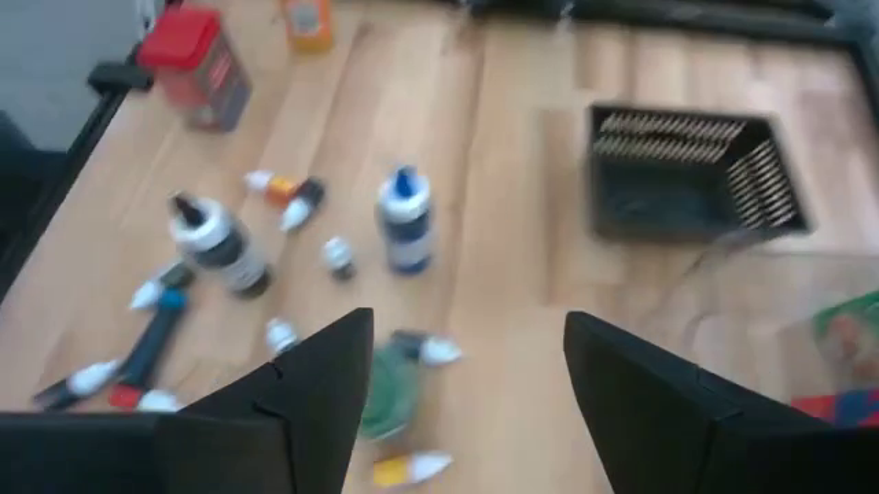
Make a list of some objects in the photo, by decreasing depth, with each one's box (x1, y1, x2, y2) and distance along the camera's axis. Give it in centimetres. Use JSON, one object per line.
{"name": "black plastic basket", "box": [586, 104, 809, 242], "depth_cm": 39.7}
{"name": "small glue tube", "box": [280, 178, 326, 232], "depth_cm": 36.2}
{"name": "small glue tube", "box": [244, 170, 301, 207], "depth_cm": 36.1}
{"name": "red container", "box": [137, 7, 251, 130], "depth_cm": 33.7}
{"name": "small glue tube", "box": [129, 259, 195, 310], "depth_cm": 33.0}
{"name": "small glue tube", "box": [323, 236, 356, 281], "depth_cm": 32.0}
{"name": "green and red package", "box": [812, 292, 879, 390], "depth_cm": 31.5}
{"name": "small glue tube", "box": [390, 329, 463, 366], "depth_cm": 31.2}
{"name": "small glue tube", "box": [265, 318, 298, 355], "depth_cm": 31.2}
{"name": "small glue tube", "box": [33, 360, 119, 412], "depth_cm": 29.4}
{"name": "small glue tube", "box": [135, 390, 183, 413], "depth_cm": 29.1}
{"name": "small glue tube", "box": [374, 451, 452, 489], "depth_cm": 27.8}
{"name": "white bottle with blue cap", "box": [378, 166, 433, 274], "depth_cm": 27.2}
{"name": "white bottle with black cap", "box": [170, 192, 271, 298], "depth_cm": 25.9}

